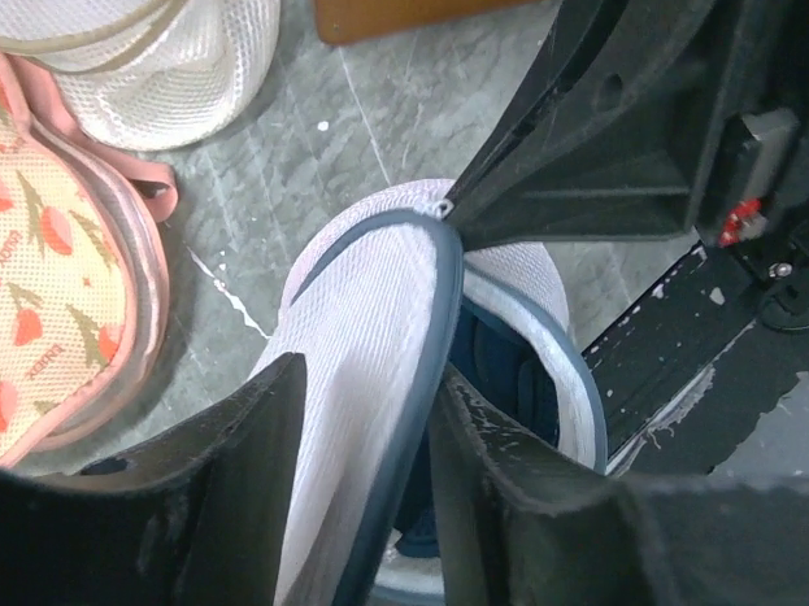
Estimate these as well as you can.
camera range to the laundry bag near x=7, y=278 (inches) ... 12.7
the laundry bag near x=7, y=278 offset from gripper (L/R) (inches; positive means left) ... 8.5
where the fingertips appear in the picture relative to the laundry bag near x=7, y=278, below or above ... below
